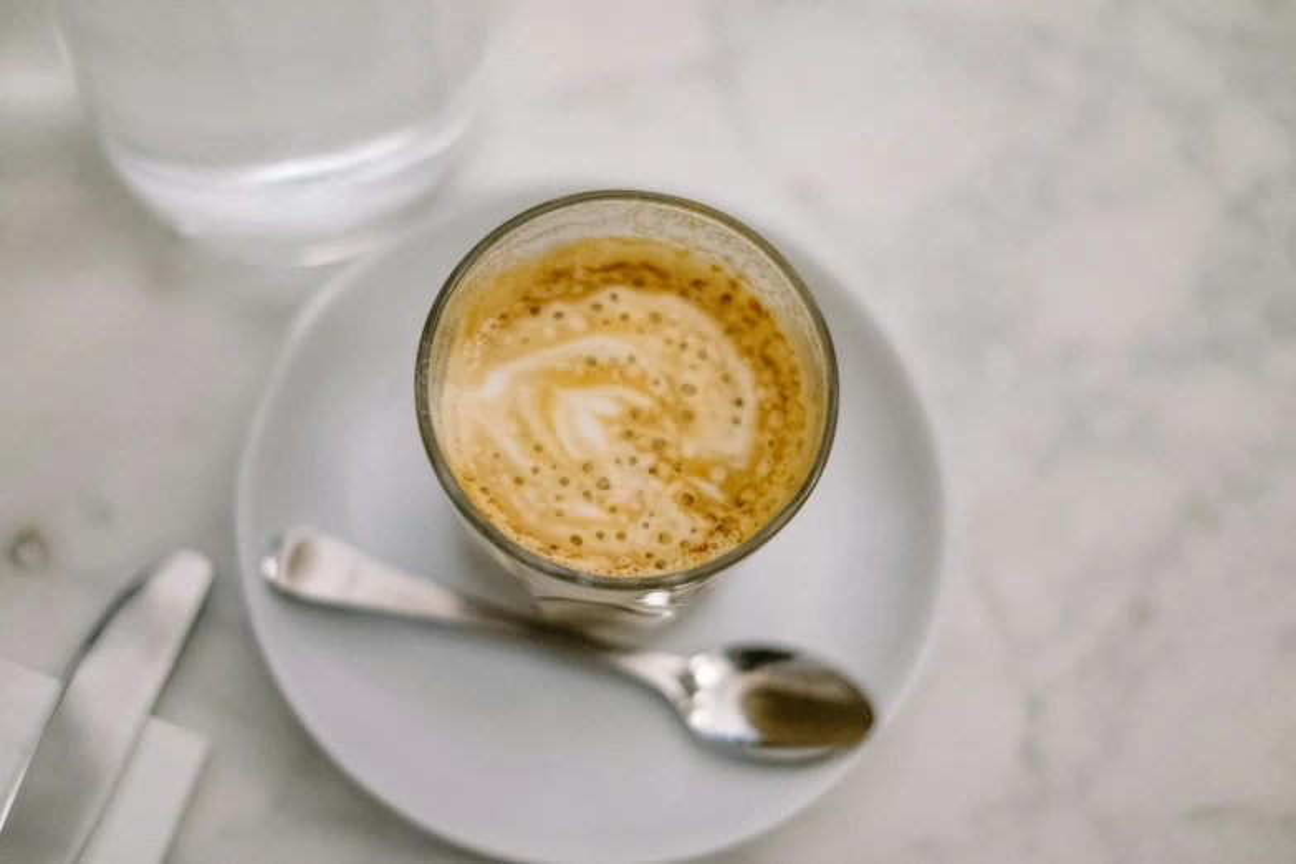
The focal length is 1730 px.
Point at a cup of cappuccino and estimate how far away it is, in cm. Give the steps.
Position in the image: (624, 401)
Opposite edges: (595, 626), (654, 196)
Size in pixels = √((654 - 595)² + (626 - 196)²) = 434 px
Physical size ≈ 8.5 cm
Distance from the camera = focal length × physical size / size in pixels = 1730 × 8.5 / 434 = 33.9 cm
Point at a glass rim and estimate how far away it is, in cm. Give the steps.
Position in the image: (580, 573)
Opposite edges: (414, 384), (835, 421)
Size in pixels = √((835 - 414)² + (421 - 384)²) = 423 px
Physical size ≈ 7.4 cm
Distance from the camera = focal length × physical size / size in pixels = 1730 × 7.4 / 423 = 30.3 cm
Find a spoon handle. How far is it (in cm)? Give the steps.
Position in the image: (431, 601)
Opposite edges: (265, 552), (679, 681)
Size in pixels = √((679 - 265)² + (681 - 552)²) = 434 px
Physical size ≈ 8.1 cm
Distance from the camera = focal length × physical size / size in pixels = 1730 × 8.1 / 434 = 32.3 cm
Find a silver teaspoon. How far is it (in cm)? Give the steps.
Position in the image: (694, 686)
Opposite edges: (262, 556), (868, 730)
Size in pixels = √((868 - 262)² + (730 - 556)²) = 630 px
Physical size ≈ 11.7 cm
Distance from the camera = focal length × physical size / size in pixels = 1730 × 11.7 / 630 = 32.1 cm
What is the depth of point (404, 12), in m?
0.334
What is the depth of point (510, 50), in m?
0.391
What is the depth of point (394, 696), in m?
0.318
